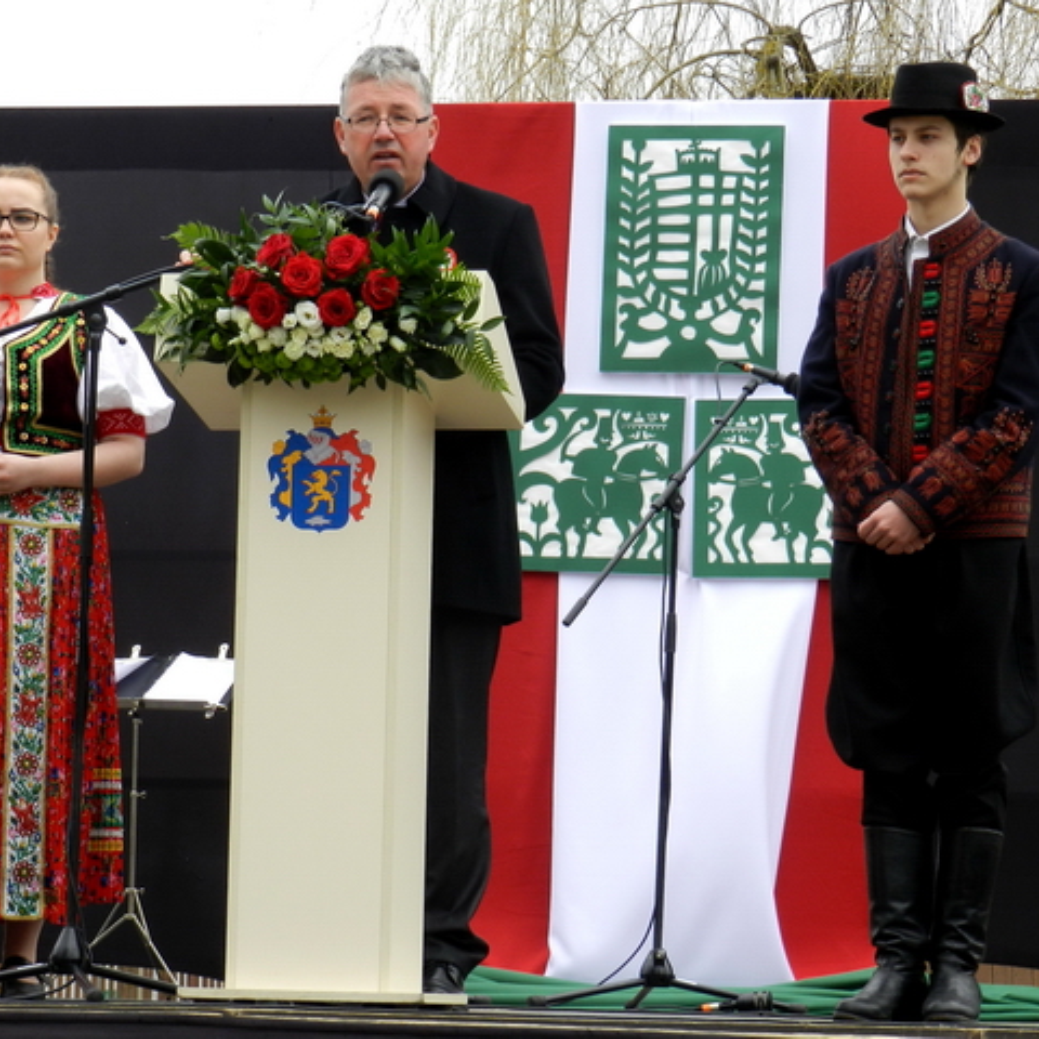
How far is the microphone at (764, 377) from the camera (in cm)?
870.0
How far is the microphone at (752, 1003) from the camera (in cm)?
872.0
